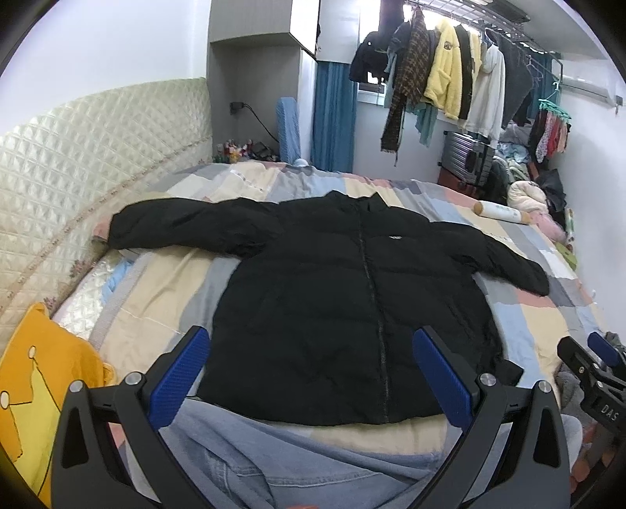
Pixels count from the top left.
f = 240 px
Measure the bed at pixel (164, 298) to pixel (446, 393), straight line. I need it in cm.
That's roughly 52.4 centimetres.
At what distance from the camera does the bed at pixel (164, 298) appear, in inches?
17.5 inches or so.
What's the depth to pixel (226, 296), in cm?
Around 42.2 centimetres.
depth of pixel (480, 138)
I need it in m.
Approximately 1.526 metres.
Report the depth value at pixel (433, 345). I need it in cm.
That's 8.8 centimetres.
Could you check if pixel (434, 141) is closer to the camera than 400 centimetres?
Yes
